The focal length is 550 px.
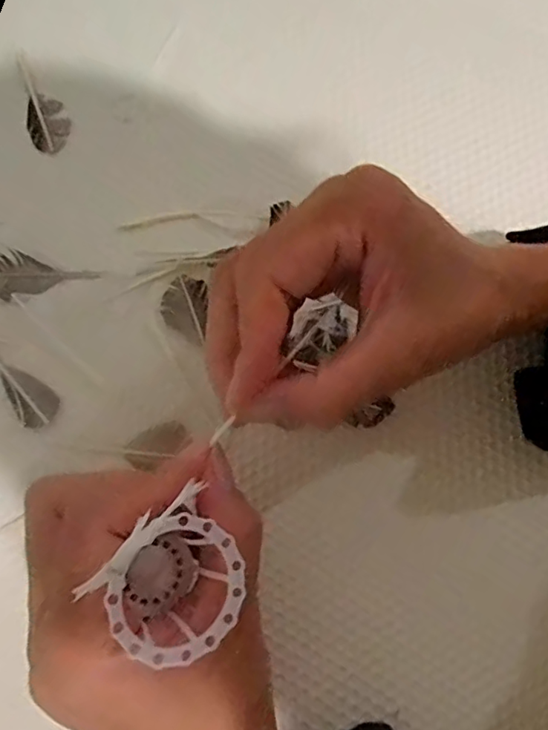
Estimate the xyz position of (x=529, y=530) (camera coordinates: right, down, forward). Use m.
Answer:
(0.114, 0.074, 0.247)

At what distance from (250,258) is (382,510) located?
5.27 inches

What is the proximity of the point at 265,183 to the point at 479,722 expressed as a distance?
0.866ft

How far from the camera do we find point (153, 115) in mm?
292

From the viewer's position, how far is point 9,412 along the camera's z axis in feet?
0.83

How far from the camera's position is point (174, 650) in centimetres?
15.5

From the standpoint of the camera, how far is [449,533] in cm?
24.6

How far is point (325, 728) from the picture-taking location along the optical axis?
0.752ft

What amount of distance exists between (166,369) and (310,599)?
121mm

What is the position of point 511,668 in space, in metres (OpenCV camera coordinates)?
(0.102, 0.130, 0.237)

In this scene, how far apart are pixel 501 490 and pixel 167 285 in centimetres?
18.2

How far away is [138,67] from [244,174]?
85mm

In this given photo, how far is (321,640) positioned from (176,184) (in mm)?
227

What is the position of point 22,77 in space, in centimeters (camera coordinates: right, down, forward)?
(-13.1, -15.0, 28.8)

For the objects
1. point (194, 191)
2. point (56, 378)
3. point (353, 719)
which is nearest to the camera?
point (353, 719)

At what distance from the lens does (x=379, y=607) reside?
241mm

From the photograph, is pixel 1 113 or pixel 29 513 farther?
pixel 1 113

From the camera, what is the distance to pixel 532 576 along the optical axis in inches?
9.55

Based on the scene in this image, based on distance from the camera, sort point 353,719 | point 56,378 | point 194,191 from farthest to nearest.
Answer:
point 194,191 → point 56,378 → point 353,719

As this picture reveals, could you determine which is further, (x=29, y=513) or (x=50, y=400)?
(x=50, y=400)

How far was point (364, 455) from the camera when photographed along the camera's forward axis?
0.25 m

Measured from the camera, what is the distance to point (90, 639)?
15.2 cm
